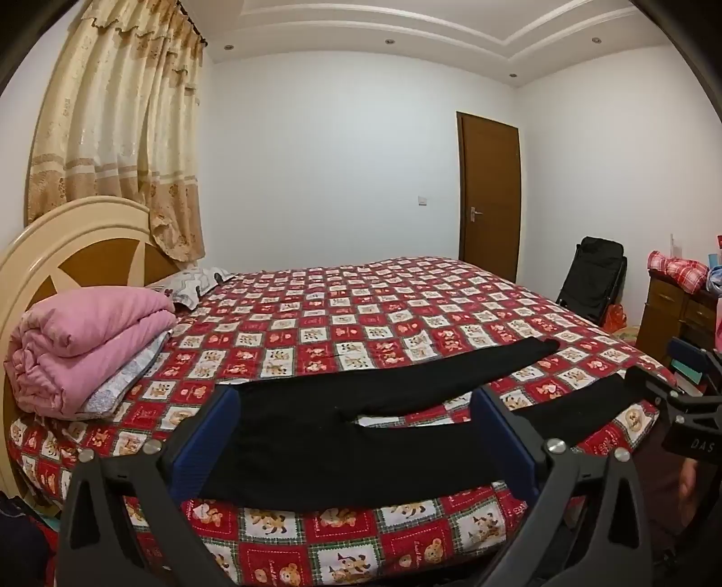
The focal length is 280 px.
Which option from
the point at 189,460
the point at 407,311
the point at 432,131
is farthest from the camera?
the point at 432,131

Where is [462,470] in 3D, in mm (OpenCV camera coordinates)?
(165, 242, 338)

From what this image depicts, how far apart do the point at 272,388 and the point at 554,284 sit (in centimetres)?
302.1

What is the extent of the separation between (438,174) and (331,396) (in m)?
2.612

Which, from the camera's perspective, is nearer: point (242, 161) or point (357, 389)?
point (357, 389)

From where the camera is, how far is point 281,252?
95.55 inches

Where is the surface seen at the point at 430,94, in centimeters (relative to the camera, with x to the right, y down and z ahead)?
(80.3, -219.2, 211.8)

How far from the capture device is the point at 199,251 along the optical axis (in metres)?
1.723

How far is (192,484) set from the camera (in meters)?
0.073

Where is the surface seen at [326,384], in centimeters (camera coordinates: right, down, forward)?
(-5.3, 15.5, 55.0)

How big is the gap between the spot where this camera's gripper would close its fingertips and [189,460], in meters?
0.082

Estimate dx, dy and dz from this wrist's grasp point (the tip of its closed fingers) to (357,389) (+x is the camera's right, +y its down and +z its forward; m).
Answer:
(0.012, 0.128, 0.410)

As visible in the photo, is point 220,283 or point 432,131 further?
point 432,131

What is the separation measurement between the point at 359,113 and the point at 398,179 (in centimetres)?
76.0

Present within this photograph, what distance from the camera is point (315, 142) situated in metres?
2.151

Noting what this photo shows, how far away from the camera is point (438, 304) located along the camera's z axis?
3.294 feet

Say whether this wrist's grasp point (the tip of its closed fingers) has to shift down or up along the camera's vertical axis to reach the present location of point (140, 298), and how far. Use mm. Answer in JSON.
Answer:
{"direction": "up", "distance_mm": 62}

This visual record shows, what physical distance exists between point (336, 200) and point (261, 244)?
787 millimetres

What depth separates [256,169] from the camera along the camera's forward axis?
2137mm

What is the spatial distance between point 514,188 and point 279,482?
11.168ft

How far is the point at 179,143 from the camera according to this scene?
1262mm

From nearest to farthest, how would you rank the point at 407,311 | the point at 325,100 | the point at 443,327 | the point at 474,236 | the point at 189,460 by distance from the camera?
the point at 189,460 < the point at 443,327 < the point at 407,311 < the point at 325,100 < the point at 474,236

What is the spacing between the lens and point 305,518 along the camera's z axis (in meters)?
0.291

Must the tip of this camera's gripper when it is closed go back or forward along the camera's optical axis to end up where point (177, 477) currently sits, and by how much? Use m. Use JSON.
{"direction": "back", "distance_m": 0.066}

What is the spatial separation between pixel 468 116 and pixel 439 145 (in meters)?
0.550

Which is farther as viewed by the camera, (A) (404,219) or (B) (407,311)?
(A) (404,219)

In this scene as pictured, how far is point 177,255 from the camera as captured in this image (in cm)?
138.9
